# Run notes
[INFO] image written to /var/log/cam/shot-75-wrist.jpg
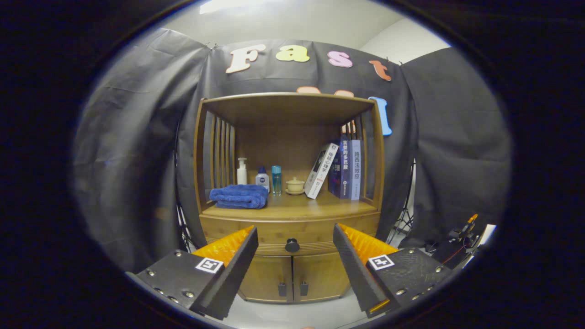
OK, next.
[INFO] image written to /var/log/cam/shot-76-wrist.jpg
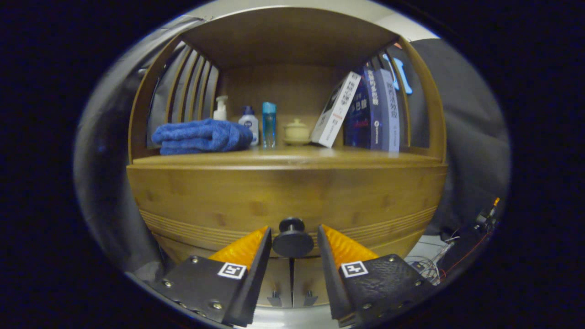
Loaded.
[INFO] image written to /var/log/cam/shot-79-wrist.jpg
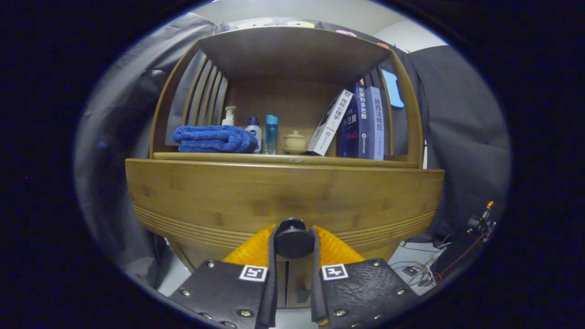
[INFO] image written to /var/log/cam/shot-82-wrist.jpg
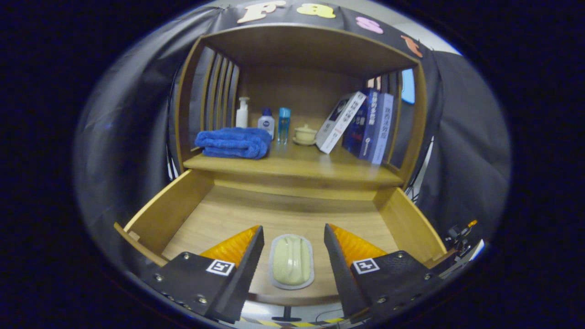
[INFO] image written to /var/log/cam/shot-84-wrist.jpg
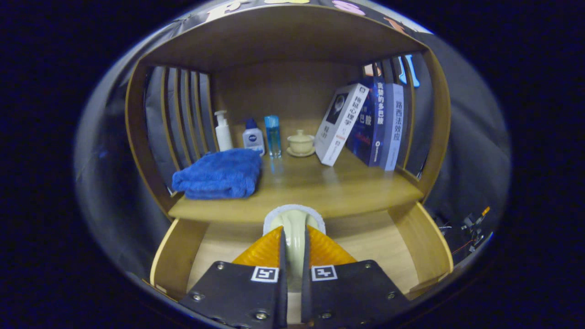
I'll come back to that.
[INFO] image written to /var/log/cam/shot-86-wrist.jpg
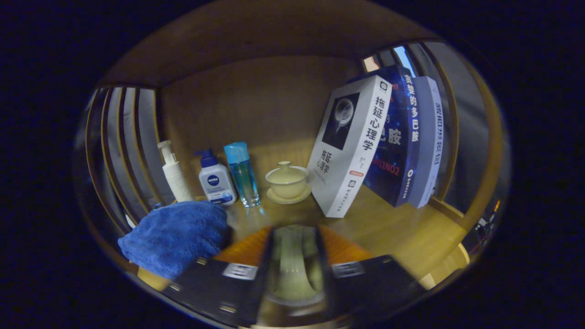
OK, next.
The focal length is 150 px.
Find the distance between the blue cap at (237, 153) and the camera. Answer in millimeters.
224 mm
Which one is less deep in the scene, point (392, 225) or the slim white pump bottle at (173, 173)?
point (392, 225)
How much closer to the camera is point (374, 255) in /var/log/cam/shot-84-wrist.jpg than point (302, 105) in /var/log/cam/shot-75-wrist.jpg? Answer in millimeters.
207 mm
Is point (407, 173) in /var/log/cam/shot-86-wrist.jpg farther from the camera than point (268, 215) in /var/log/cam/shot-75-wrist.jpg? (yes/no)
no
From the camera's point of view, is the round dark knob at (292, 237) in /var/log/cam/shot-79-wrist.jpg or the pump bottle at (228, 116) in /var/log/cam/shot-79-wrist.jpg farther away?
the pump bottle
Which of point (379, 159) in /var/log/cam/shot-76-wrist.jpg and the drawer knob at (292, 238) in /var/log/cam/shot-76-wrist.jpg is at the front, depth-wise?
the drawer knob at (292, 238) in /var/log/cam/shot-76-wrist.jpg
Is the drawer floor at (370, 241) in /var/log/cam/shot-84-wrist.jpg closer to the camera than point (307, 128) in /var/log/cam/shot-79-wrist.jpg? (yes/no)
yes
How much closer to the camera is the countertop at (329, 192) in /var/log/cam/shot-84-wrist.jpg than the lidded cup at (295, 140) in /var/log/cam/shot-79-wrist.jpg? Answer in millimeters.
172 mm
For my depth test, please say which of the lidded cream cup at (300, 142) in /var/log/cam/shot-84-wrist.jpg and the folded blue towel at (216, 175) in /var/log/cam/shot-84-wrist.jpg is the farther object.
the lidded cream cup
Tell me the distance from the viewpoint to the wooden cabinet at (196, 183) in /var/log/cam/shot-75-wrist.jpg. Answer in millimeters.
358 mm
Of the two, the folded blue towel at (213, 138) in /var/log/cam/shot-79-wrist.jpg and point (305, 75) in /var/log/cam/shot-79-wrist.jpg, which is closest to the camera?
the folded blue towel at (213, 138) in /var/log/cam/shot-79-wrist.jpg
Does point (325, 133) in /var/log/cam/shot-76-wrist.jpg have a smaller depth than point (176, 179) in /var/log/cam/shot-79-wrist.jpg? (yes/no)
no
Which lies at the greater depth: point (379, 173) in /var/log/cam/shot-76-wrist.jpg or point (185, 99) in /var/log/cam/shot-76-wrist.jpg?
point (185, 99) in /var/log/cam/shot-76-wrist.jpg
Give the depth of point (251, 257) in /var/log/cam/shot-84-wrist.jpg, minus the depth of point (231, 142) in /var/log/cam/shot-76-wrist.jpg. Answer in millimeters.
-127 mm
